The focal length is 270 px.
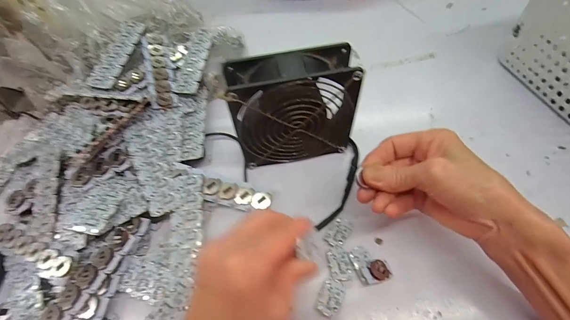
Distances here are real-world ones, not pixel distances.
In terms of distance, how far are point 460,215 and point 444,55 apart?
30.6cm

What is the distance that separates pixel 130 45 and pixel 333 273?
358mm

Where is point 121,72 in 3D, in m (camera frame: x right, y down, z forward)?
(-0.198, -0.106, 0.333)

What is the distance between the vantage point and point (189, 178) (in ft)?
0.917

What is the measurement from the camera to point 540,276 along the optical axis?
190mm

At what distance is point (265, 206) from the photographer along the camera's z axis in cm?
28.0

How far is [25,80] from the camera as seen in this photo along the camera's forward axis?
1.125 ft

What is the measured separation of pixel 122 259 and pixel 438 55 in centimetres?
48.2

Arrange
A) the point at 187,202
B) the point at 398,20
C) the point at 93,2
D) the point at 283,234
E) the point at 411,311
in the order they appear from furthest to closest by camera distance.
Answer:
the point at 398,20 → the point at 93,2 → the point at 187,202 → the point at 411,311 → the point at 283,234

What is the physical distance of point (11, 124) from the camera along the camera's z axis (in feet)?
1.270

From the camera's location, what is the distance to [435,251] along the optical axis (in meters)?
0.259

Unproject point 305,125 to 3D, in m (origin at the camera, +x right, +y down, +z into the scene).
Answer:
(0.020, -0.034, 0.268)

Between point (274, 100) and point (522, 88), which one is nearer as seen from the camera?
point (274, 100)

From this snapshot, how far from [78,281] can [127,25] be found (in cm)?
31.2

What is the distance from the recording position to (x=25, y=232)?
0.861 feet

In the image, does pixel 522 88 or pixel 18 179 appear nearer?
pixel 18 179

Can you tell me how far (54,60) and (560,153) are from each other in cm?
62.4

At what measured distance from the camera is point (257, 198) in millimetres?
281

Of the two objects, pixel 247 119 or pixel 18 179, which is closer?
pixel 247 119

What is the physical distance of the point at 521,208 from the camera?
7.23 inches

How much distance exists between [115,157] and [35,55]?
7.15 inches

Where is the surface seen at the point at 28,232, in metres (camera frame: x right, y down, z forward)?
(-0.246, 0.069, 0.263)

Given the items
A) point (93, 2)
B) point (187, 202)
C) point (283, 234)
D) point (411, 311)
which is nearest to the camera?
point (283, 234)
